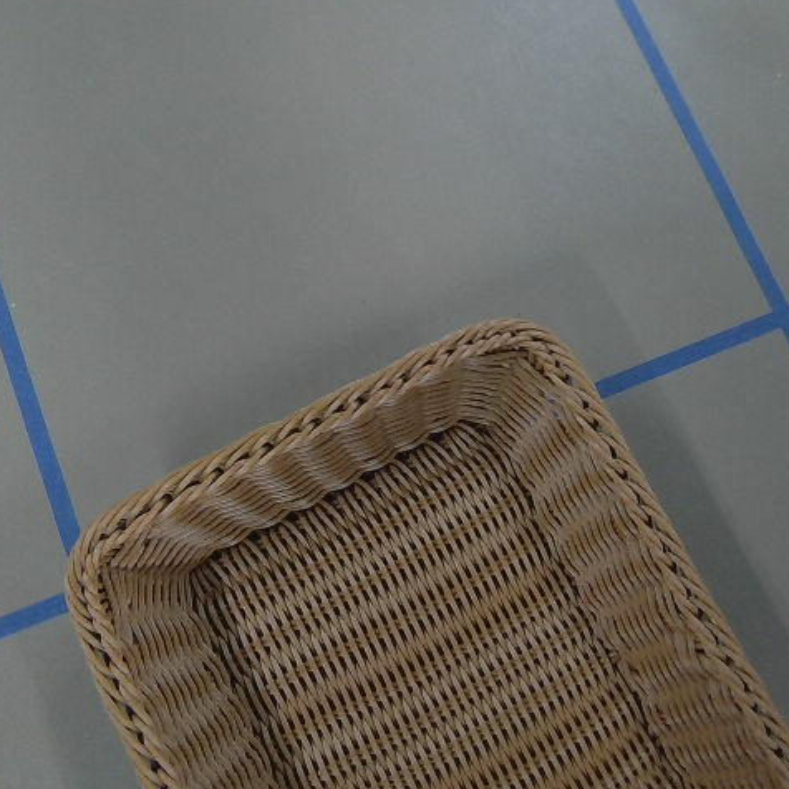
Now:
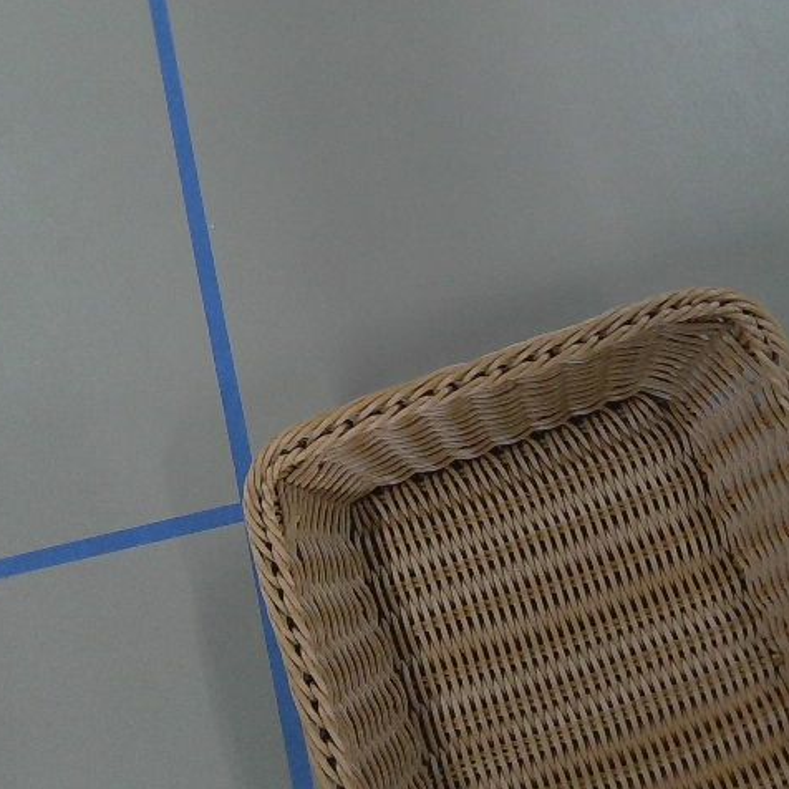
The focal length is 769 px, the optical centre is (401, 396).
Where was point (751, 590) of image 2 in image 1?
[583, 595]
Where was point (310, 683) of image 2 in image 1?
[157, 770]
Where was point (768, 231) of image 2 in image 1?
[561, 251]
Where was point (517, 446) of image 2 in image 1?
[349, 490]
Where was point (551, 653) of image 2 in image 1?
[404, 689]
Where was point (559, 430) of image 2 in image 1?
[387, 468]
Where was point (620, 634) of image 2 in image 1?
[468, 657]
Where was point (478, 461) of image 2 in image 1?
[312, 510]
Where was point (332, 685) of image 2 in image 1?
[182, 766]
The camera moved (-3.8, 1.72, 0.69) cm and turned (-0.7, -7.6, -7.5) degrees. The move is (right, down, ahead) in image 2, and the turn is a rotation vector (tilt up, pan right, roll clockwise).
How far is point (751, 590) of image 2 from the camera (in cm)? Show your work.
Same point in image 1: (583, 595)
Lens distortion: small
With the camera's turn undone = (583, 595) rotated by (0.7, 7.6, 7.5) degrees = (665, 622)
Parallax in x = 665 − 751 = -86 px
Pixels from centre = 665 − 401 = 264 px
Depth = (focal length × move right − pixels from centre × move ahead) ÷ parallax = (769 × (-3.8) − 264 × 0.69) ÷ (-86) = (-2922.2 − 182.16) ÷ (-86) = -3104.36 ÷ (-86) = 36.1 cm
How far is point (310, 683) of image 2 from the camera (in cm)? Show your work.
Same point in image 1: (157, 770)
Lens distortion: small
With the camera's turn undone = (157, 770) rotated by (0.7, 7.6, 7.5) degrees = (223, 718)
Parallax in x = 223 − 310 = -87 px
Pixels from centre = 223 − 401 = -178 px
Depth = (focal length × move right − pixels from centre × move ahead) ÷ parallax = (769 × (-3.8) − (-178) × 0.69) ÷ (-87) = (-2922.2 − (-122.82)) ÷ (-87) = -2799.38 ÷ (-87) = 32.2 cm
